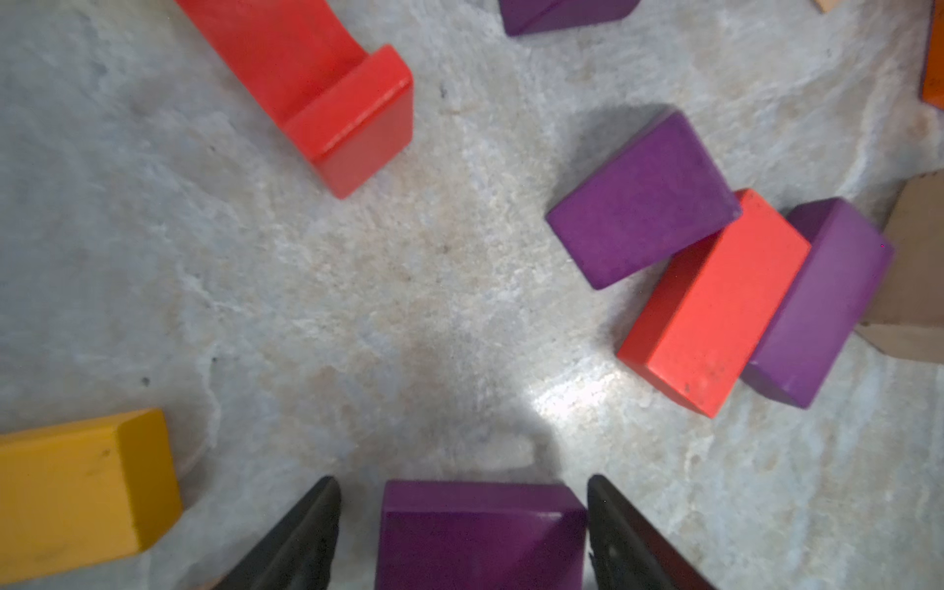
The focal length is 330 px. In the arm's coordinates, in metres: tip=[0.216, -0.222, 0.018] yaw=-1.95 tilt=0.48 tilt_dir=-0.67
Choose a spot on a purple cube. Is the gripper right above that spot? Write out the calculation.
Purple cube: at (463, 535)
Spot straight below the gripper: (466, 486)
Error right in the picture ~ -0.002 m
Error up in the picture ~ -0.008 m
Picture right, in the arm's axes = (cos(yaw), sin(yaw)) = (cos(-1.95), sin(-1.95)) = (-0.370, -0.929)
Picture up, in the arm's axes = (-sin(yaw), cos(yaw)) = (0.929, -0.370)
Move = error right * picture right + error up * picture up = -0.002 * (-0.370, -0.929) + (-0.008) * (0.929, -0.370) = (-0.007, 0.005) m
Goal = tip + move = (0.216, -0.222) + (-0.007, 0.005) = (0.209, -0.217) m
Distance to move = sqrt((-0.007)**2 + 0.005**2) = 0.009 m
Lined up (within 0.02 m)? 0.009 < 0.02, so yes
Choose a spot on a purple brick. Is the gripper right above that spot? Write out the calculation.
Purple brick: at (657, 199)
Spot straight below the gripper: (466, 486)
Error right in the picture ~ 0.049 m
Error up in the picture ~ 0.075 m
Picture right, in the arm's axes = (cos(yaw), sin(yaw)) = (cos(-1.95), sin(-1.95)) = (-0.370, -0.929)
Picture up, in the arm's axes = (-sin(yaw), cos(yaw)) = (0.929, -0.370)
Move = error right * picture right + error up * picture up = 0.049 * (-0.370, -0.929) + 0.075 * (0.929, -0.370) = (0.052, -0.073) m
Goal = tip + move = (0.216, -0.222) + (0.052, -0.073) = (0.268, -0.295) m
Distance to move = sqrt(0.052**2 + (-0.073)**2) = 0.090 m
Lined up (within 0.02 m)? 0.090 >= 0.02, so no
